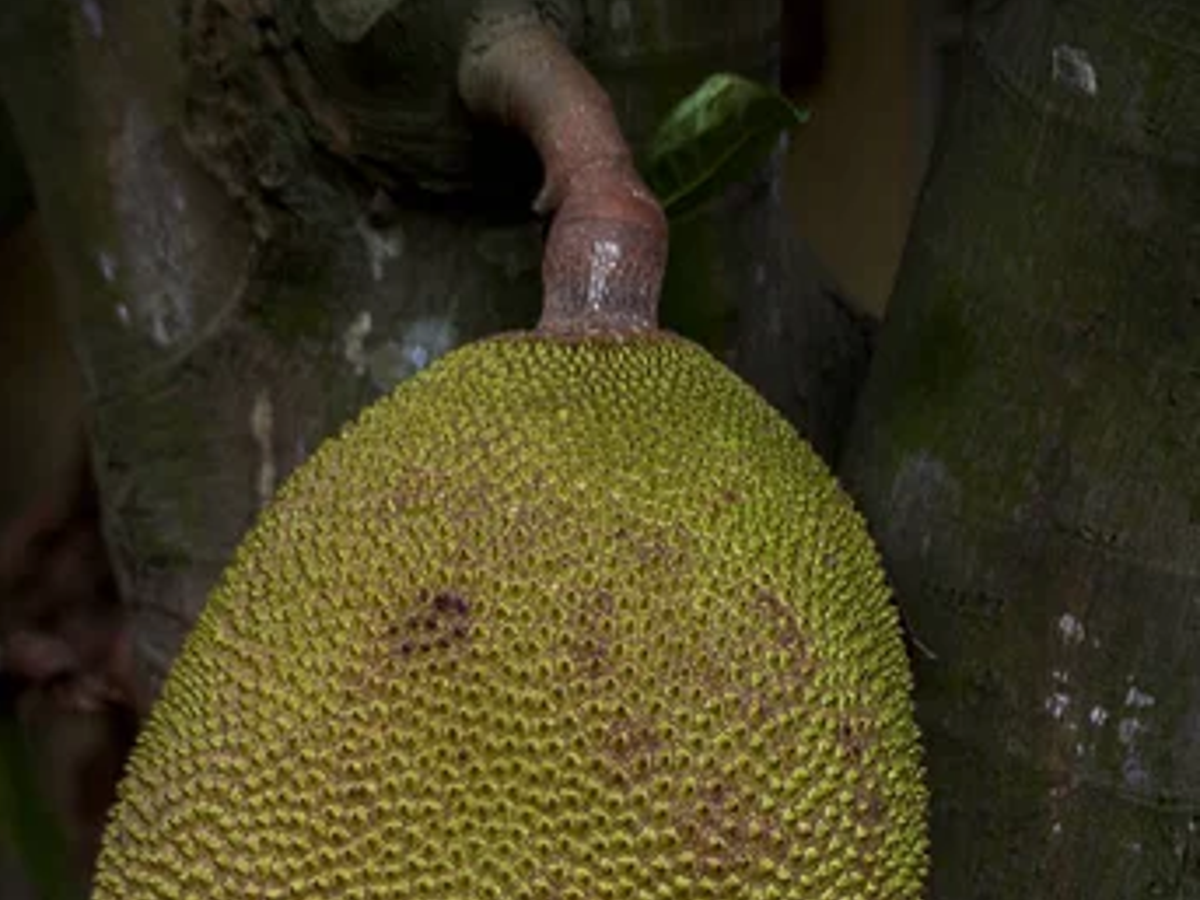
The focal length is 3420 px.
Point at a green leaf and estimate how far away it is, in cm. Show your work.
Location: (715, 138)
Opposite edges: (652, 187), (781, 96)
Size in pixels = sqrt((781 - 652)**2 + (187 - 96)**2) = 158 px
True size ~ 5.9 cm
Depth = focal length * true size / size in pixels = 3420 * 5.9 / 158 = 127.7 cm
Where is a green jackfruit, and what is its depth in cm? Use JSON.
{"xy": [512, 880], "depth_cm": 107.4}
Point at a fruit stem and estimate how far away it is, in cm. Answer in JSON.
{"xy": [572, 173], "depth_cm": 122.3}
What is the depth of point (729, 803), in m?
1.095
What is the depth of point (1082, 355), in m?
1.201
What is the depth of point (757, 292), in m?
1.358
